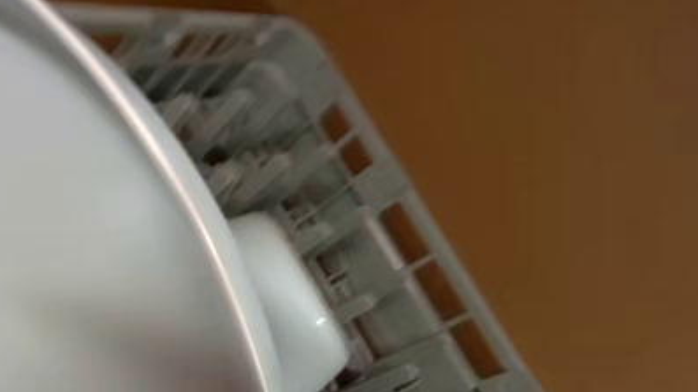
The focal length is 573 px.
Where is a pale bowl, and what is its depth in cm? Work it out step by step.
Pixel: (293, 307)
Edges: (269, 218), (320, 391)
Span in pixels = sqrt((320 - 269)^2 + (391 - 218)^2) = 180 px
Physical span ≈ 9.4 cm
Depth = focal length * physical span / span in pixels = 573 * 9.4 / 180 = 29.9 cm
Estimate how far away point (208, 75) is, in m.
0.431
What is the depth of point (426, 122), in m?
0.516
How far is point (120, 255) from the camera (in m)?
0.100
